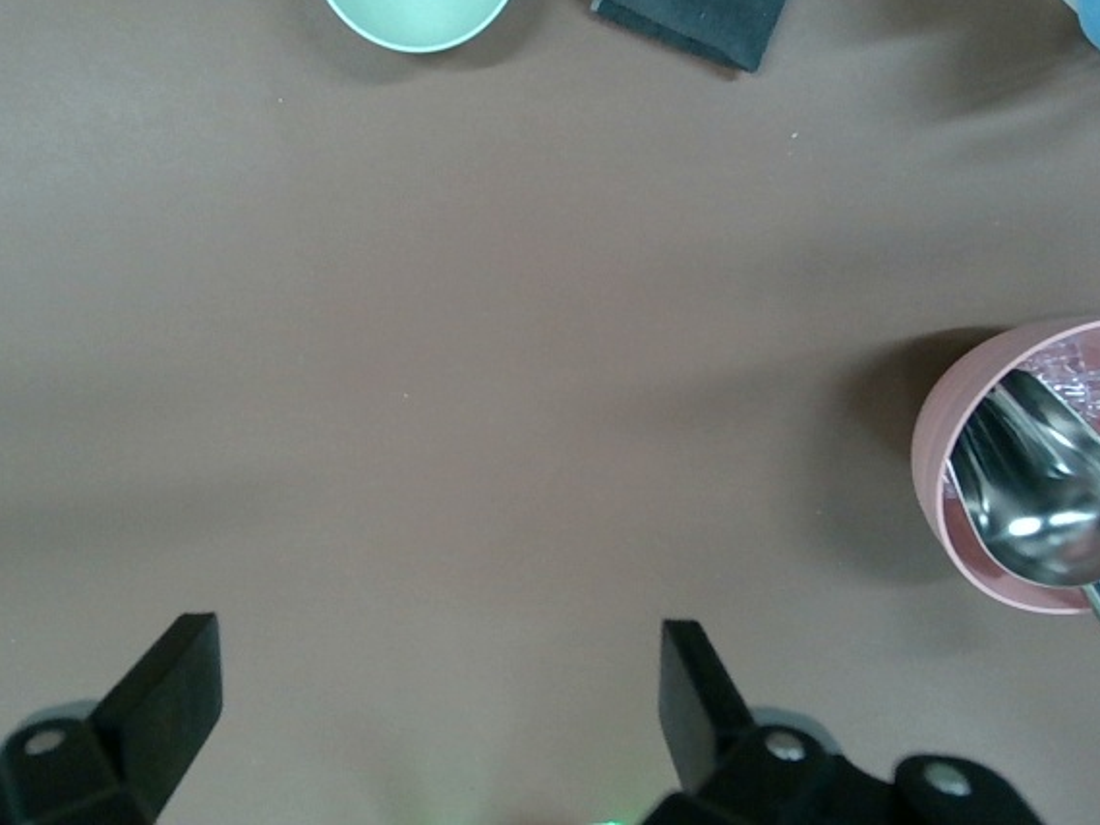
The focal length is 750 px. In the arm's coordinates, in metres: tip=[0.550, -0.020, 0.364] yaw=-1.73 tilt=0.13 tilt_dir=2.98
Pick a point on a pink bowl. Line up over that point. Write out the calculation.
Pink bowl: pixel (969, 379)
Spot straight below the gripper: (474, 321)
Error right in the picture ≈ 0.313 m
Error up in the picture ≈ -0.031 m
Picture right, in the arm's axes = (cos(yaw), sin(yaw)) = (cos(-1.73), sin(-1.73)) = (-0.159, -0.987)
Picture up, in the arm's axes = (-sin(yaw), cos(yaw)) = (0.987, -0.159)
Move = error right × picture right + error up × picture up = 0.313 × (-0.159, -0.987) + (-0.031) × (0.987, -0.159) = (-0.080, -0.304) m
Goal = tip + move = (0.550, -0.020) + (-0.080, -0.304) = (0.470, -0.324) m
Distance to move = √((-0.080)² + (-0.304)²) = 0.314 m
Lined up to begin with (within 0.02 m)? 0.314 ≥ 0.02, so no
